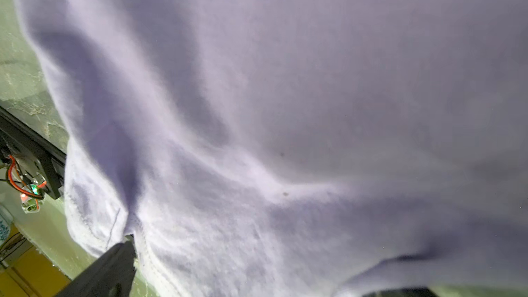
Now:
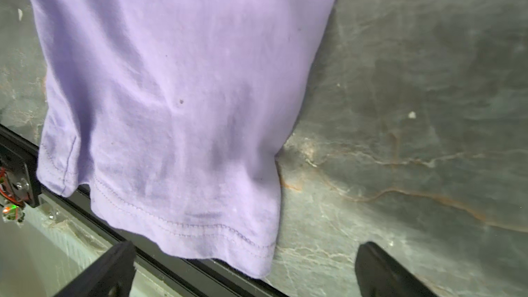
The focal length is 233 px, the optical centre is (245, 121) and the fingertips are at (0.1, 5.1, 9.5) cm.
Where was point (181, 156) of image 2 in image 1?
[275, 275]
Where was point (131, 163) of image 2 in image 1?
[203, 262]
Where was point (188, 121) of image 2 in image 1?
[291, 222]
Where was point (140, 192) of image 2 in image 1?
out of view
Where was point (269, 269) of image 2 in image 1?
out of view
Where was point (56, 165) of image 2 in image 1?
[95, 233]
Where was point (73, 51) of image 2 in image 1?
[112, 109]
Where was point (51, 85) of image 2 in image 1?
[81, 154]
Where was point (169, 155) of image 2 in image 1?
[256, 266]
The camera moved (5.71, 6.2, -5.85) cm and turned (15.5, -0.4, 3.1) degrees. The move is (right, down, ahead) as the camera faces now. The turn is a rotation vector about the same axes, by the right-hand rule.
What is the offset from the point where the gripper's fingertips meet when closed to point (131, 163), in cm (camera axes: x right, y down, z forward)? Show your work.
Match in image 1: (203, 262)
Lens distortion: small
With the camera's turn undone = (203, 262) rotated by (-15.5, 0.4, -3.1) degrees = (206, 371)
Shift in y = 371 − 163 = 208 px
Pixels from centre = 371 − 121 = 250 px
Depth = (focal length × move down − pixels from centre × move ahead) ÷ shift = (233 × 6.2 − 250 × (-5.85)) ÷ 208 = (1444.6 − (-1462.5)) ÷ 208 = 2907.1 ÷ 208 = 14.0 cm
Right of the camera ≈ -6.8 cm
Down from the camera ≈ 2.3 cm
From the fingertips = (right, down, depth) − fingertips = (-6.8, 2.3, 14.0) − (0.1, 5.1, 9.5) = (-6.9, -2.8, 4.5) cm
Would closing now pinch that exact spot? no
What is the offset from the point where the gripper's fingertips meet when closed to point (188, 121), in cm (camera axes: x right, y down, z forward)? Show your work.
Match in image 1: (291, 222)
Lens distortion: small
With the camera's turn undone = (291, 222) rotated by (-15.5, 0.4, -3.1) degrees = (309, 306)
Shift in y = 306 − 121 = 185 px
Pixels from centre = 306 − 121 = 185 px
Depth = (focal length × move down − pixels from centre × move ahead) ÷ shift = (233 × 6.2 − 185 × (-5.85)) ÷ 185 = (1444.6 − (-1082.25)) ÷ 185 = 2526.85 ÷ 185 = 13.7 cm
Right of the camera = (x − centre x) × depth ÷ focal length = (188 − 245) × 13.7 ÷ 233 = -3.4 cm
Down from the camera = (y − centre y) × depth ÷ focal length = (121 − 121) × 13.7 ÷ 233 = 0.0 cm
From the fingertips = (right, down, depth) − fingertips = (-3.4, 0.0, 13.7) − (0.1, 5.1, 9.5) = (-3.5, -5.1, 4.2) cm
Would closing now pinch that exact spot? no
